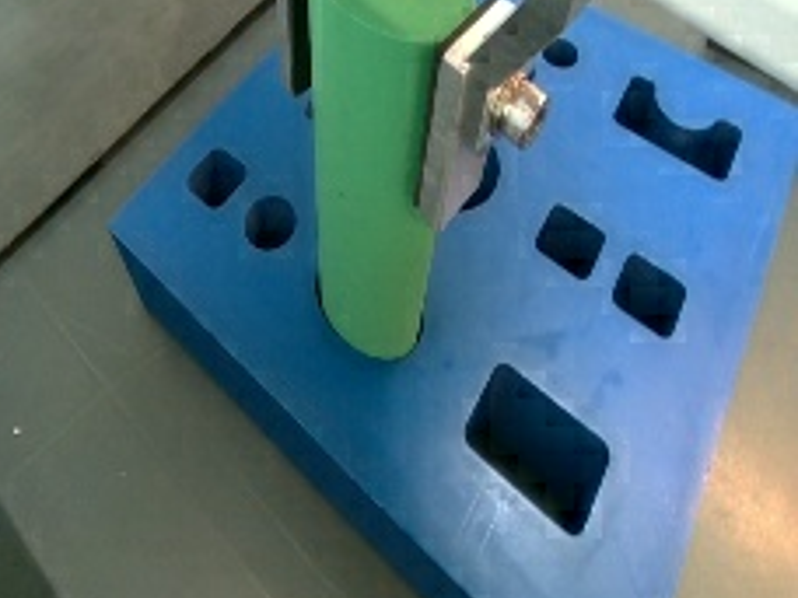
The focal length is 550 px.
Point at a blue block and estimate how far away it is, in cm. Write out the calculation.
Location: (533, 470)
Edges: (118, 219), (730, 395)
Span in pixels = sqrt((730 - 118)^2 + (395 - 219)^2) = 637 px
Real span ≈ 24.1 cm
Depth = focal length * real span / span in pixels = 550 * 24.1 / 637 = 20.8 cm
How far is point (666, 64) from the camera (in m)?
0.265
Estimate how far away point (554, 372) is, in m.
0.194
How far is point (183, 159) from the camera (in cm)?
25.3
